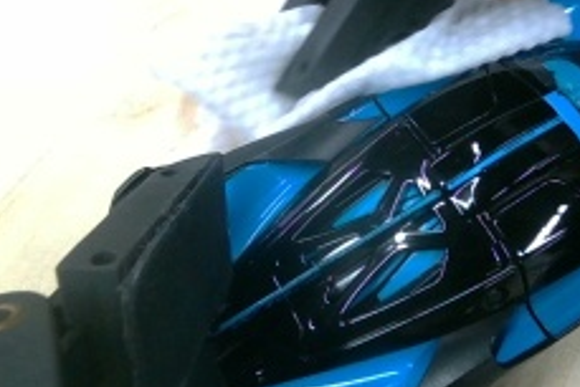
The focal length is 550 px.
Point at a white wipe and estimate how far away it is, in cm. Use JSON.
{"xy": [244, 36], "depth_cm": 11.7}
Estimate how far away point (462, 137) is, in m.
0.09
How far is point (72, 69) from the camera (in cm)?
15.2
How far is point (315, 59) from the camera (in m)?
0.12
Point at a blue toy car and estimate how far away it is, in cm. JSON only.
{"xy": [424, 208], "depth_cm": 8.7}
